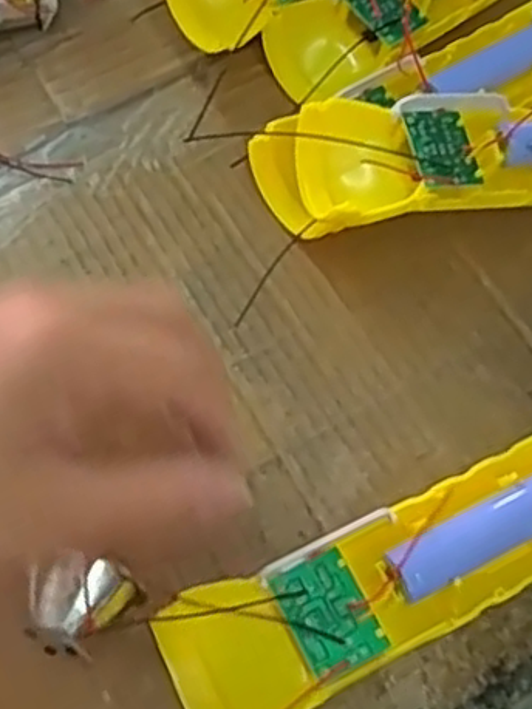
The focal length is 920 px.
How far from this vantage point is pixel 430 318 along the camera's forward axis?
1.176ft

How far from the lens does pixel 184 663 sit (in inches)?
11.70

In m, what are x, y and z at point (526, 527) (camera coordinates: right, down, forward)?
(0.084, 0.055, 0.304)

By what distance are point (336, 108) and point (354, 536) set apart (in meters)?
0.153

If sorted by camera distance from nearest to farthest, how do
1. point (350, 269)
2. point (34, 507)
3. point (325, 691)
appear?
point (34, 507), point (325, 691), point (350, 269)

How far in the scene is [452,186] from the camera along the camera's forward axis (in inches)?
13.10

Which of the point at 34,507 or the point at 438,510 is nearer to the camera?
the point at 34,507

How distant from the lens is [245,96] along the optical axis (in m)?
0.401

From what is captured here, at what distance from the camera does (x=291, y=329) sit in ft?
1.177

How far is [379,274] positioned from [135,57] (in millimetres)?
144

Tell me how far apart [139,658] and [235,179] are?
7.40 inches

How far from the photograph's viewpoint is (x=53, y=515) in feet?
0.796

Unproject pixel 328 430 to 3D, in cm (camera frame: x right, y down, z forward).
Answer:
(2.3, 2.7, 34.5)

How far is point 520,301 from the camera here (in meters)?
0.361

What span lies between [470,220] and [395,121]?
0.055 meters

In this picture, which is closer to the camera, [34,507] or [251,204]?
[34,507]

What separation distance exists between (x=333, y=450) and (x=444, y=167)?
0.111 metres

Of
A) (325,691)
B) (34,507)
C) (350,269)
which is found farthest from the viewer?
(350,269)

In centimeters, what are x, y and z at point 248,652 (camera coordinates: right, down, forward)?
(-0.6, 9.2, 29.8)

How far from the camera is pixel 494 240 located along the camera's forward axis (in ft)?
1.205

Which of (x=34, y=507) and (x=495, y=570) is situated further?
(x=495, y=570)

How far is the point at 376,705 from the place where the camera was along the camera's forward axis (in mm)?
310

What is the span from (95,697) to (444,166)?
219 millimetres
